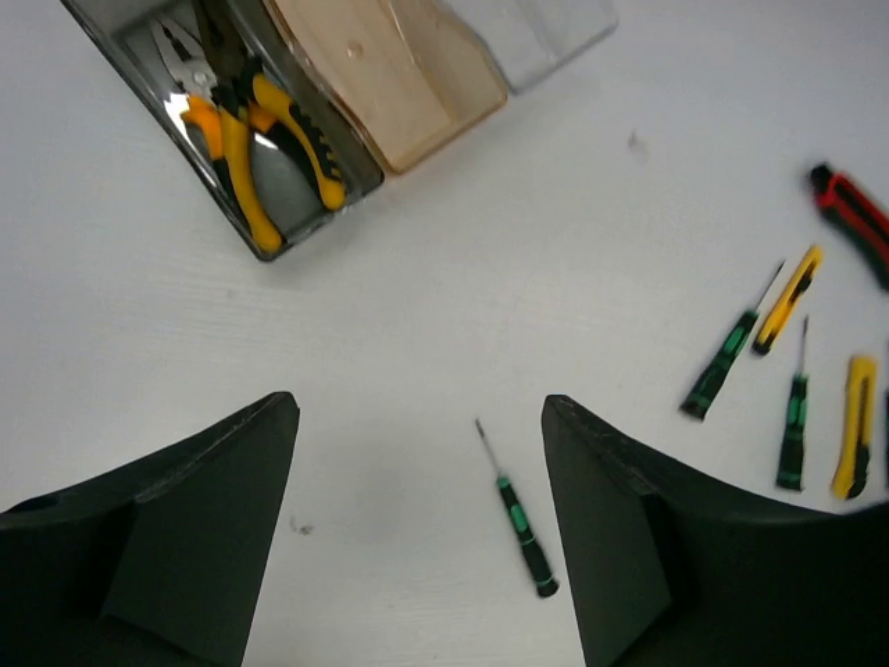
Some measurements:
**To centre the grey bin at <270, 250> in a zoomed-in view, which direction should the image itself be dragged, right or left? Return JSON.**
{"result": "right"}

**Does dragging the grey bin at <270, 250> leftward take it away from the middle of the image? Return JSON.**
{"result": "yes"}

